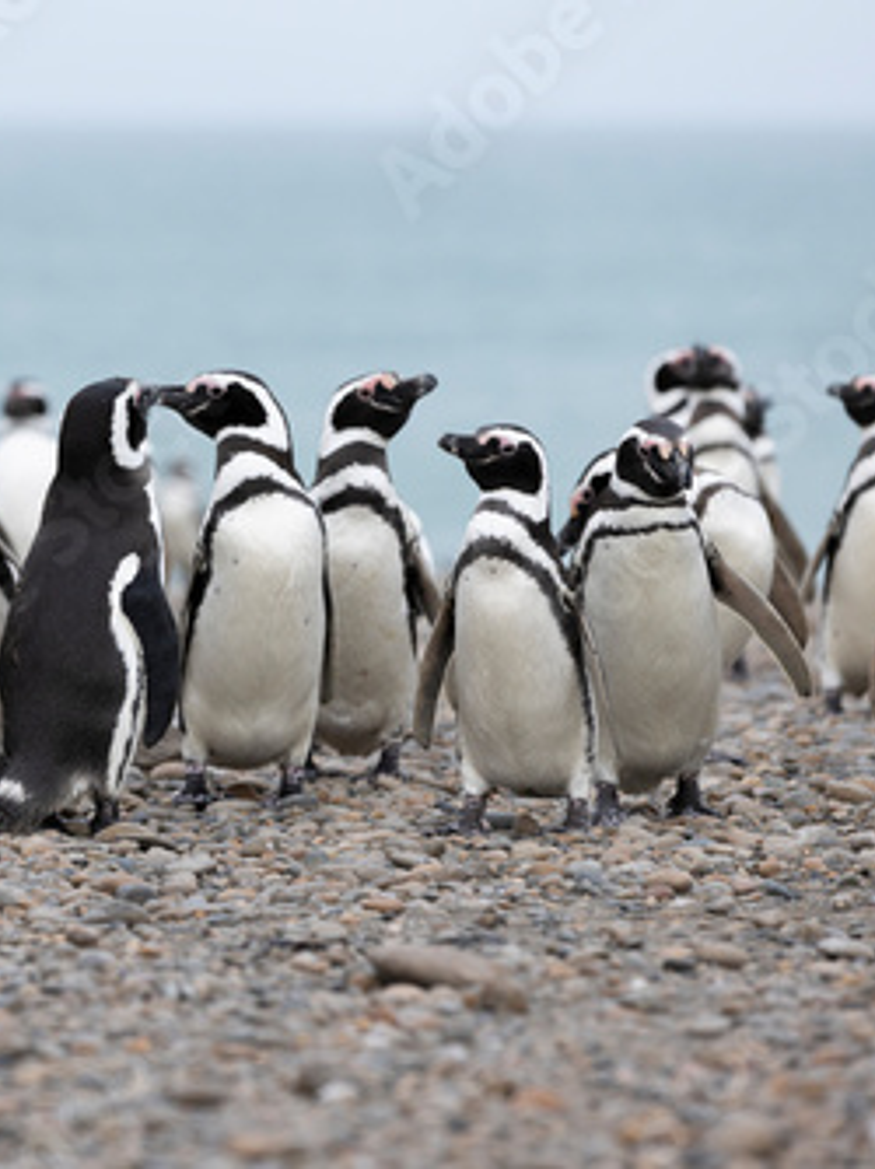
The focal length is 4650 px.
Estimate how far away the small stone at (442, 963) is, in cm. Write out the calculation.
Edges: (368, 962), (501, 970)
Real span ≈ 22.9 cm
Span in pixels = √((501 - 368)² + (970 - 962)²) = 133 px
Depth = focal length · real span / span in pixels = 4650 · 22.9 / 133 = 800.6 cm
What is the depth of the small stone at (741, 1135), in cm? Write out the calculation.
Edges: (704, 1138), (787, 1135)
Real span ≈ 11.2 cm
Span in pixels = √((787 - 704)² + (1138 - 1135)²) = 83 px
Depth = focal length · real span / span in pixels = 4650 · 11.2 / 83 = 627.5 cm
